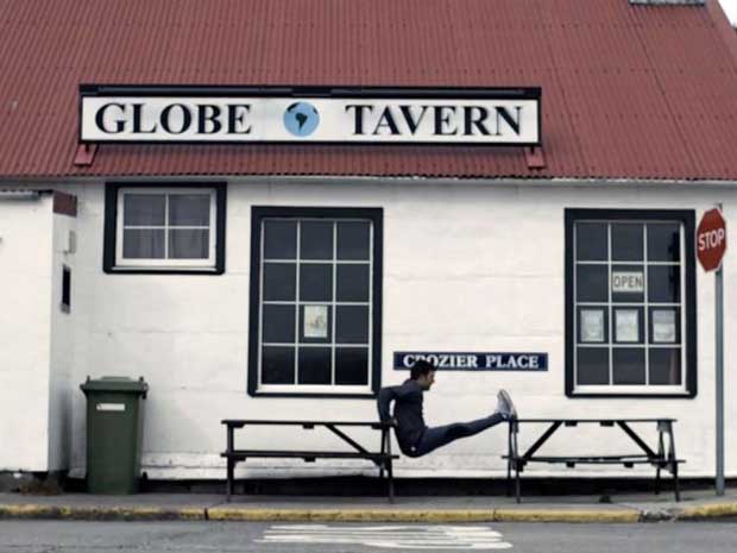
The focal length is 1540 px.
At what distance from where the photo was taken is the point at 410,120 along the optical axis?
16562mm

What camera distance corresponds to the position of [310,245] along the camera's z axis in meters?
16.7

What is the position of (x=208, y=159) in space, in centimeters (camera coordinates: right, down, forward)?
(-172, -125, 1659)

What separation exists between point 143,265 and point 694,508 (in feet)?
20.6

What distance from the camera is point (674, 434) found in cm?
1639

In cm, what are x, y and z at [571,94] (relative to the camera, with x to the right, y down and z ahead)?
(232, -209, 1770)

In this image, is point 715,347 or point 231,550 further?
point 715,347

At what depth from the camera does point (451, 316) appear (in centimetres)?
1647

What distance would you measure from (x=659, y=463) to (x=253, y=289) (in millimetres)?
4599

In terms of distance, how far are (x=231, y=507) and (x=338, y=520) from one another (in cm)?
107

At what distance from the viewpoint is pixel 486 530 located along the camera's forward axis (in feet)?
44.0

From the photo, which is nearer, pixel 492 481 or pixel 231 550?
pixel 231 550

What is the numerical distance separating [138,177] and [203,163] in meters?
0.71

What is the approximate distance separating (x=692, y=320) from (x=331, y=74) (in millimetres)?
5013

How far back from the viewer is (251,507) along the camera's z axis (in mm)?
14695

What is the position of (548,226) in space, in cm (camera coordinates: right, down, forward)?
(193, -54, 1658)

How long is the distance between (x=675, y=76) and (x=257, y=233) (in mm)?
5300

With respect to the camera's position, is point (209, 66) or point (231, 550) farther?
point (209, 66)

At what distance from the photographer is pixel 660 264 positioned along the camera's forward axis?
16766mm

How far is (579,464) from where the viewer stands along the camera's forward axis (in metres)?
16.3

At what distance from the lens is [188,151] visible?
16719 mm
